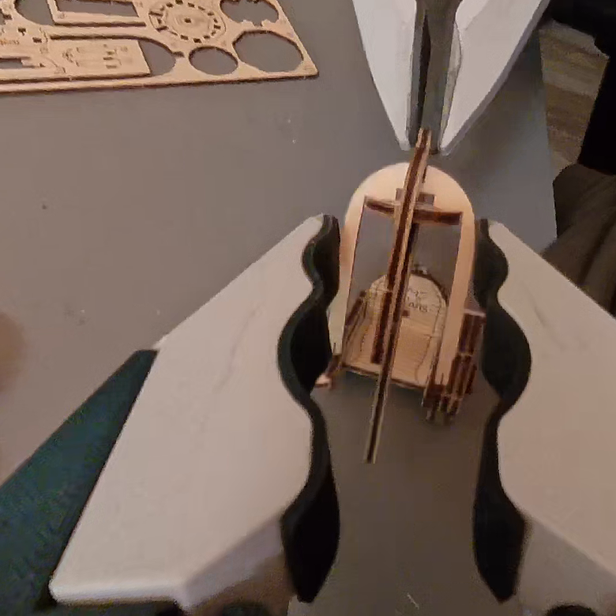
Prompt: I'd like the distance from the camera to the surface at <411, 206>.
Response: 13.2 cm

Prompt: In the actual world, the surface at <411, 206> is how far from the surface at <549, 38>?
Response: 198.5 cm

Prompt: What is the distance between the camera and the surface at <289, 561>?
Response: 7.2 cm

